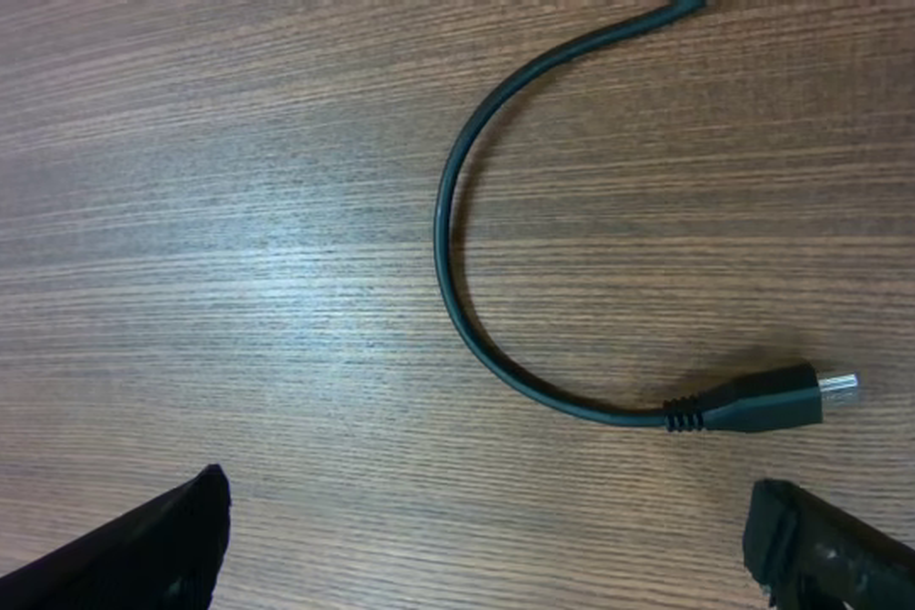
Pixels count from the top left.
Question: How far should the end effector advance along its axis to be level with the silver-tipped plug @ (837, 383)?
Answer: The approach-axis offset between the TCP and the silver-tipped plug @ (837, 383) is 2.5 in.

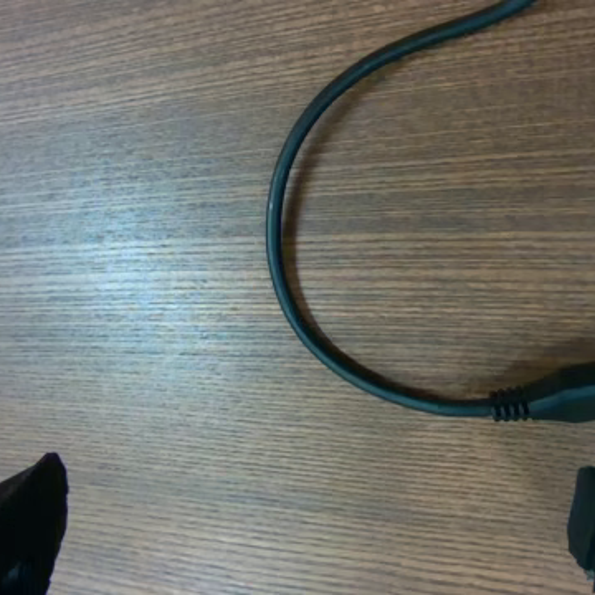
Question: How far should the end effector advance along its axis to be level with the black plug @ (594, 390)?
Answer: The approach-axis offset between the TCP and the black plug @ (594, 390) is 2.2 in.

